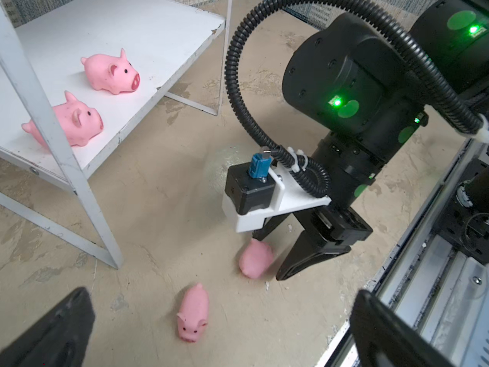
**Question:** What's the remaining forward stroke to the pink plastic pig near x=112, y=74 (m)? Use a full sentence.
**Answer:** The pink plastic pig near x=112, y=74 lies ahead of the gripper tips, along the gripper axis, by 0.173 m.

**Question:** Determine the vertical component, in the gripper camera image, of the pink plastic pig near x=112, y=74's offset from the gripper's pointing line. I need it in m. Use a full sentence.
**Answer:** The vertical component of the pink plastic pig near x=112, y=74's offset from the gripper axis, in the wrist image, is 0.045 m up.

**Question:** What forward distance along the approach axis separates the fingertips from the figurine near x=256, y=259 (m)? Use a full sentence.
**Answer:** Projected onto the approach axis, the distance from the fingertips to the figurine near x=256, y=259 comes to 0.163 m.

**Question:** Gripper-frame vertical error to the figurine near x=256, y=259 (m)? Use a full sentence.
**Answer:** The gripper's vertical error to the figurine near x=256, y=259, expressed in its own frame, is 0.155 m down.

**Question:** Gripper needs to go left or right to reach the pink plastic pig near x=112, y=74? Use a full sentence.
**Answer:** In the photo, the pink plastic pig near x=112, y=74 is found to the left of the gripper.

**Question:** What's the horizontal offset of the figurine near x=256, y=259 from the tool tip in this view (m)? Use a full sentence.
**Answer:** Measured sideways from the fingers, the position of the figurine near x=256, y=259 is 0.040 m right.

